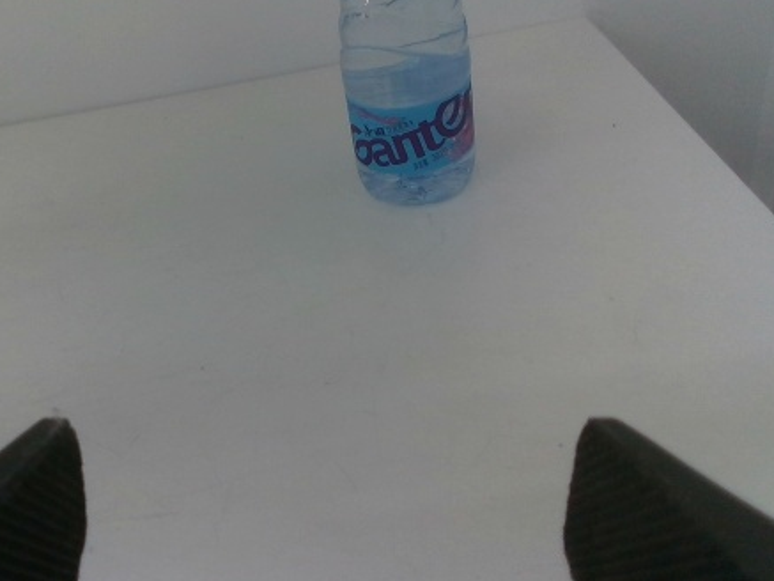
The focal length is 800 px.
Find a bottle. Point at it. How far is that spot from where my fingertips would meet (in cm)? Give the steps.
Where the fingertips would meet: at (328, 478), depth ≈ 11.9 cm
Bottle: at (402, 29), depth ≈ 37.5 cm
Forward = object depth - fingertip depth = 37.5 - 11.9 = 25.6 cm
Right of the fingertips ≈ 4.9 cm
Down from the fingertips ≈ -14.1 cm
Distance = √(forward² + right² + down²) = √(25.6² + 4.9² + (-14.1)²) = 29.6 cm
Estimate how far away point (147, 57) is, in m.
0.611
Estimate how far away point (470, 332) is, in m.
0.348
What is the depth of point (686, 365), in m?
0.311
